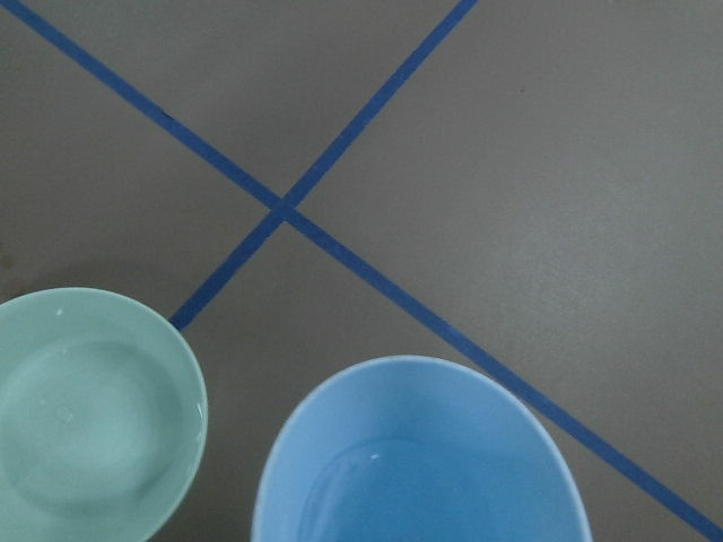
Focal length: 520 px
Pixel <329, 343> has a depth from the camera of 292 mm.
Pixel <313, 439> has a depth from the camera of 178 mm.
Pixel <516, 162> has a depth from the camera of 350 mm.
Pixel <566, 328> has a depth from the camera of 318 mm.
